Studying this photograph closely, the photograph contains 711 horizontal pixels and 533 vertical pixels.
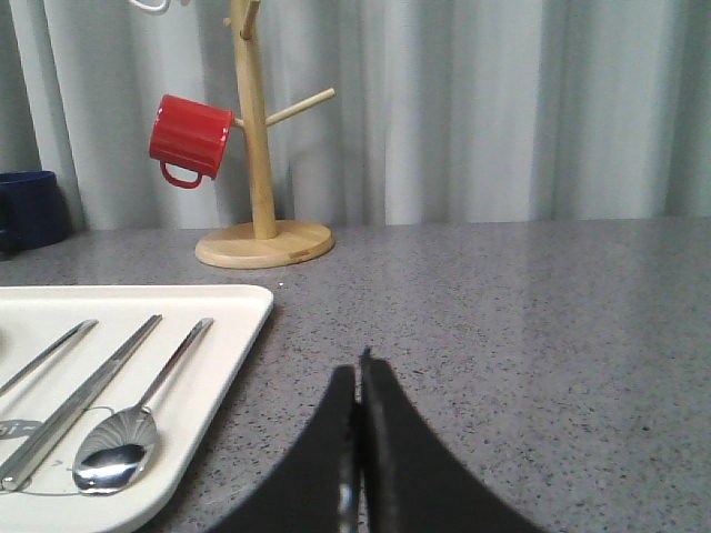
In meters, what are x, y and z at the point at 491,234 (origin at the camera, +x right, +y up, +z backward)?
(0.158, 0.021, -0.620)

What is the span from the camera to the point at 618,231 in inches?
24.23

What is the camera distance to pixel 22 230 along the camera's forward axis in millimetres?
624

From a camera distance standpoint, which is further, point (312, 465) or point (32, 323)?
point (32, 323)

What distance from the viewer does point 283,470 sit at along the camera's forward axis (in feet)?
0.248

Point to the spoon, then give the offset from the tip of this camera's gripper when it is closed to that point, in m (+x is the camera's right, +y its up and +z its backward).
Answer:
[131,433], offset (-0.114, -0.059, -0.161)

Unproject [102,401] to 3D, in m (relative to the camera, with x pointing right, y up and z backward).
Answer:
(-0.148, -0.088, -0.327)

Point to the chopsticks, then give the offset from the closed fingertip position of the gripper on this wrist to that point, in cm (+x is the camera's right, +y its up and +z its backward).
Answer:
(80,405), offset (-15.9, -5.6, -20.1)

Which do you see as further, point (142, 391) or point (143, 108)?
point (143, 108)

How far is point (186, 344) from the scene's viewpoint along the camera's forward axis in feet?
1.241

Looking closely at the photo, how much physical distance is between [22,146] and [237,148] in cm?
28.3

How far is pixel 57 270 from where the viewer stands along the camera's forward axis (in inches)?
22.05

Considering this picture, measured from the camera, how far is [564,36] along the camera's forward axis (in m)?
0.616

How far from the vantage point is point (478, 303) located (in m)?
0.440

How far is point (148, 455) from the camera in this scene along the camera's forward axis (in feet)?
0.885

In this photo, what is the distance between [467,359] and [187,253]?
14.02 inches

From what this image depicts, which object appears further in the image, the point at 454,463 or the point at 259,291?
the point at 259,291

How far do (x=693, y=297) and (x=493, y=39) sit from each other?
344 mm

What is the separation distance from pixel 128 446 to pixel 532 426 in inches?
8.04
